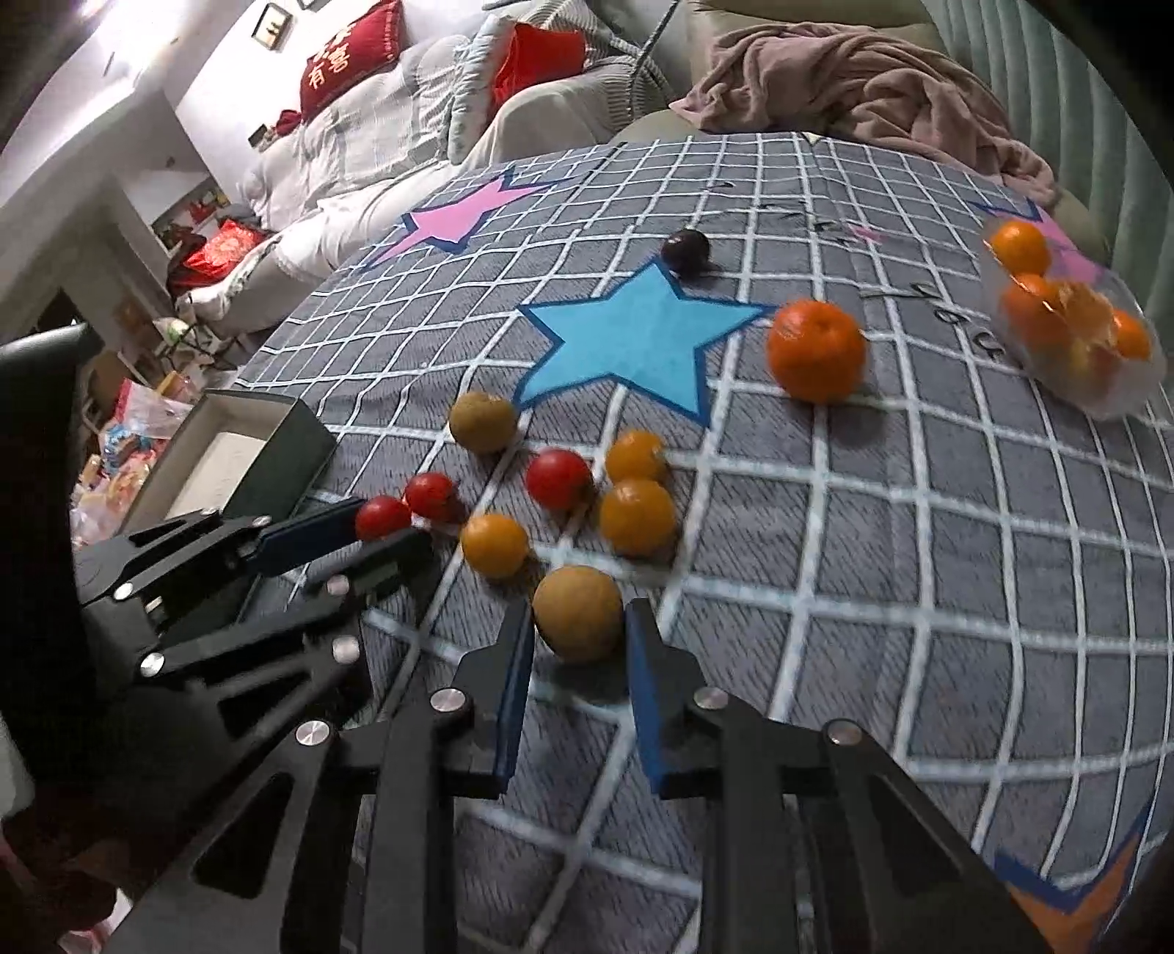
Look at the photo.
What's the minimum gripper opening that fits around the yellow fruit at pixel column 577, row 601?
Around 2.3 centimeters across.

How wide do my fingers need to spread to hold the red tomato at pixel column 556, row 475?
Best guess: 2.0 centimeters.

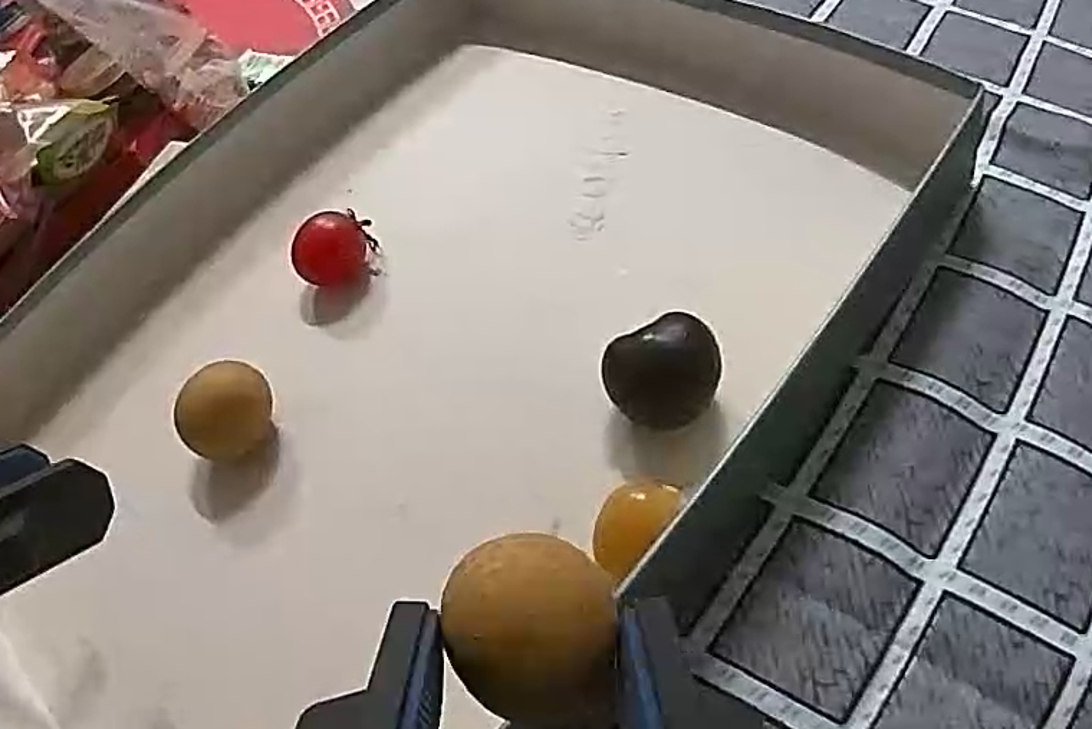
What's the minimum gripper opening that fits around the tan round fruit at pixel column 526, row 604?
Around 2.3 centimeters across.

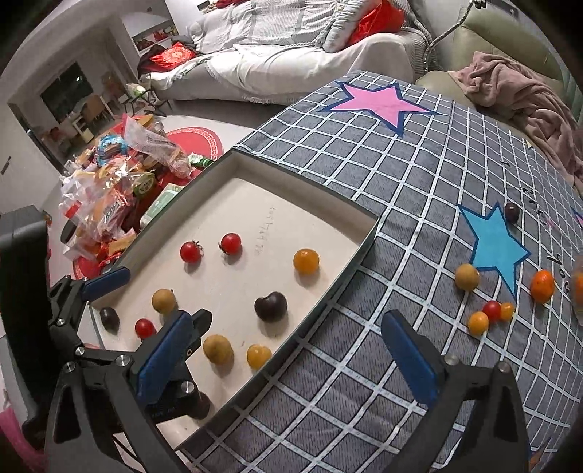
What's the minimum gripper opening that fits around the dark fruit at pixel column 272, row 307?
Around 2.6 centimeters across.

